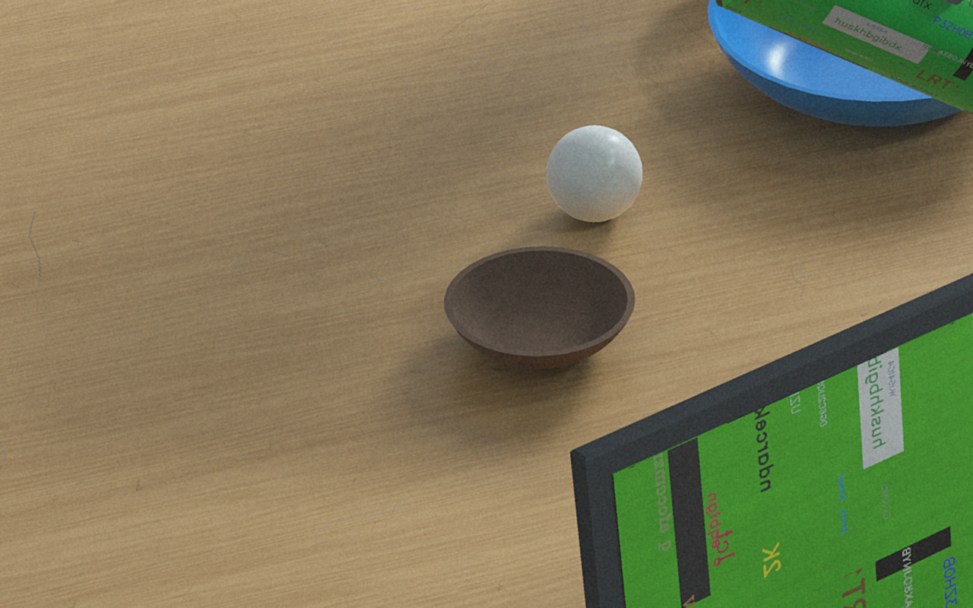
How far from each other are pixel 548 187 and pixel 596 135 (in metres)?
0.031

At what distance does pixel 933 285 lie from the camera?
5.193 feet

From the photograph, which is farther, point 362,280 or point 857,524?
point 362,280

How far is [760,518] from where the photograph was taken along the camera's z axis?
3.942ft

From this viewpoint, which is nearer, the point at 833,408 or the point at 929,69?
the point at 833,408

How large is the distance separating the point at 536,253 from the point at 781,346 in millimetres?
106

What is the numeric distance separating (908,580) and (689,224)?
39.6 centimetres

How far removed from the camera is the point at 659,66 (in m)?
1.726

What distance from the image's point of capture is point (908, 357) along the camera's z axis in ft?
3.979

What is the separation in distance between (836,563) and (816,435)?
4.9cm

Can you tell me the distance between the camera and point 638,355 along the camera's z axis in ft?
5.082

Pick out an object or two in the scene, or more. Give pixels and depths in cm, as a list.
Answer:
- ball [594, 173]: 160.1 cm

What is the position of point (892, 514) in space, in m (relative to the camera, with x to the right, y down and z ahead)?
(0.128, 0.066, 1.234)

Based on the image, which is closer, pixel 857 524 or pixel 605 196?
pixel 857 524

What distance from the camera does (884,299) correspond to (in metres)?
1.576

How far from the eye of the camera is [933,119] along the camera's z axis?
1662 millimetres

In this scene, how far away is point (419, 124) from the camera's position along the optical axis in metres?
1.693

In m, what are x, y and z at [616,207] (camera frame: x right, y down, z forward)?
(0.054, -0.039, 1.610)
